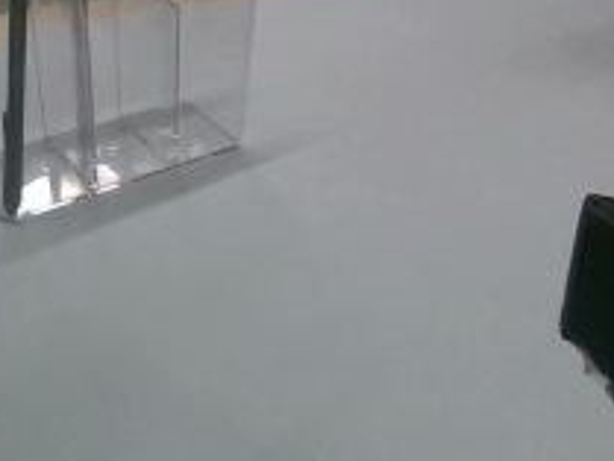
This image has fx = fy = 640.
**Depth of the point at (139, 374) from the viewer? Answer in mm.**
Approximately 206 millimetres.

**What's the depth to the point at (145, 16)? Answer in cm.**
Approximately 23.9 centimetres.

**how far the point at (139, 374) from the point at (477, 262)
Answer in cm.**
Approximately 14.6 centimetres.

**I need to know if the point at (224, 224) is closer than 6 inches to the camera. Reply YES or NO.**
NO.

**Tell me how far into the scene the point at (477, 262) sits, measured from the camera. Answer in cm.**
Approximately 27.6 centimetres.

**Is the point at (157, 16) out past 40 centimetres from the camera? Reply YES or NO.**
NO.

